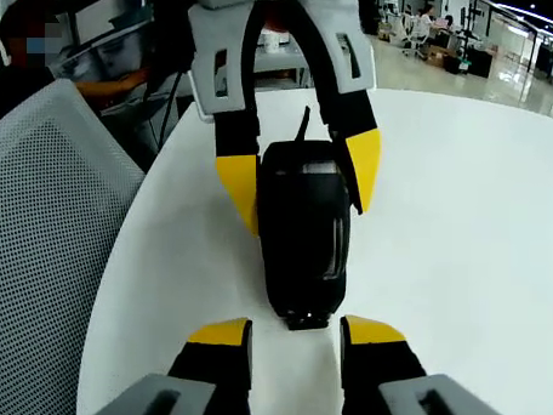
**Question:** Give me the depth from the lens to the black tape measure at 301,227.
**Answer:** 4.6 inches.

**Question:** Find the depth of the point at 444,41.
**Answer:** 115.9 inches.

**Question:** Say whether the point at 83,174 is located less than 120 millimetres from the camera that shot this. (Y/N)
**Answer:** N.

